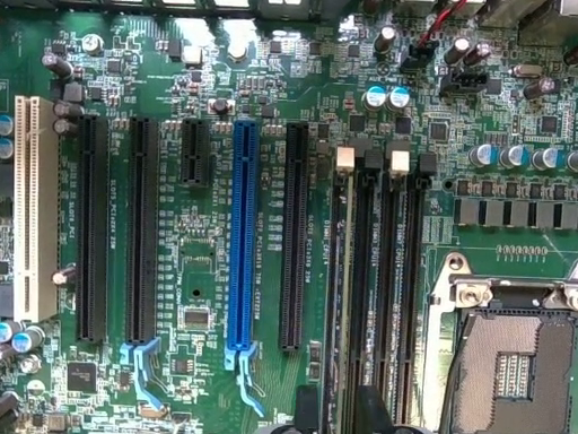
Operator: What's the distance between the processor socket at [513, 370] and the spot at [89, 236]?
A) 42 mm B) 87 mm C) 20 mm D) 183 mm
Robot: D)
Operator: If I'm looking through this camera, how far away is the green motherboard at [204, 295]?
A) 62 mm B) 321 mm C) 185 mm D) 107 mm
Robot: C)
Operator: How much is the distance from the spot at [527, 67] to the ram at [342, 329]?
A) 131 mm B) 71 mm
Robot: A)
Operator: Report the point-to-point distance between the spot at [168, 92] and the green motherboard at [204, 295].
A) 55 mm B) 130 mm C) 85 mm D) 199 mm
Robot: C)
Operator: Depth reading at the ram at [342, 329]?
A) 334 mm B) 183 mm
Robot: B)
